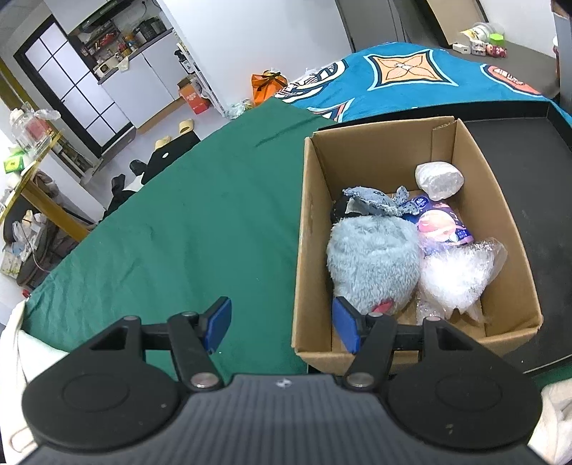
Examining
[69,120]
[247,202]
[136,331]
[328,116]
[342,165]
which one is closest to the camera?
[136,331]

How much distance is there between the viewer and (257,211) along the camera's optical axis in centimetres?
36.8

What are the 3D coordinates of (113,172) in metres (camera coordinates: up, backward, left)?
(0.617, -2.072, 1.583)

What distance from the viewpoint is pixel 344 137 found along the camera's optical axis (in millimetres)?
230

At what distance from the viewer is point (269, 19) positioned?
1.10m

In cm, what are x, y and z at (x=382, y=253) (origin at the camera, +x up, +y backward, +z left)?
(-1.0, -17.2, -6.8)

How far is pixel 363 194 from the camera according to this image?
8.49 inches

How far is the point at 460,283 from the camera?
5.98 inches

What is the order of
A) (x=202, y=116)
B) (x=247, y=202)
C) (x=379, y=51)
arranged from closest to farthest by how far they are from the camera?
(x=247, y=202) < (x=379, y=51) < (x=202, y=116)

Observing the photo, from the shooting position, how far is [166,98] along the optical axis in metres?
2.12

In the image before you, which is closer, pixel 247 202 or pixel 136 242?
pixel 247 202

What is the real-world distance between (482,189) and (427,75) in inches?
15.22

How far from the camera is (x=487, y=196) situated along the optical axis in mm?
158

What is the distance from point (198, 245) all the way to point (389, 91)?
43.0 cm

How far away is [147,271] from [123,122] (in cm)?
290.4

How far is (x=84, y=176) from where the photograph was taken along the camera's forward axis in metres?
2.35

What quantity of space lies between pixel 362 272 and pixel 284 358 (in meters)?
0.13

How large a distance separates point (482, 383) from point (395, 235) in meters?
0.14

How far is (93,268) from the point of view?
1.579 feet

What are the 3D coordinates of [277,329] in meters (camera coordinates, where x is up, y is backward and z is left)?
(-0.093, -0.261, 0.006)

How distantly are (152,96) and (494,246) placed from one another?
2707mm

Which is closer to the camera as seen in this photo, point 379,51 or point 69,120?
point 379,51

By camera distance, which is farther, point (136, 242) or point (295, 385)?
point (136, 242)
